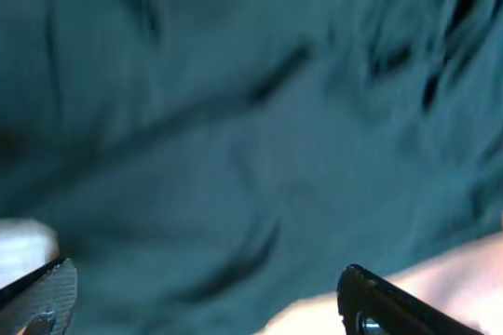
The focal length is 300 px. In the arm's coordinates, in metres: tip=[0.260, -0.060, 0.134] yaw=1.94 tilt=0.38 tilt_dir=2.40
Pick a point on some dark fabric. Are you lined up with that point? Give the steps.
Dark fabric: pixel (209, 140)
Spot straight below the gripper: (142, 161)
Error right in the image ≈ 0.051 m
Error up in the image ≈ 0.013 m
Image right, in the arm's axes = (cos(yaw), sin(yaw)) = (cos(1.94), sin(1.94)) = (-0.361, 0.933)
Image up, in the arm's axes = (-sin(yaw), cos(yaw)) = (-0.933, -0.361)
Move = error right * image right + error up * image up = 0.051 * (-0.361, 0.933) + 0.013 * (-0.933, -0.361) = (-0.031, 0.043) m
Target = tip + move = (0.260, -0.060) + (-0.031, 0.043) = (0.229, -0.017) m
Distance to move = sqrt((-0.031)^2 + 0.043^2) = 0.053 m
Lined up (within 0.02 m)? 0.053 >= 0.02, so no
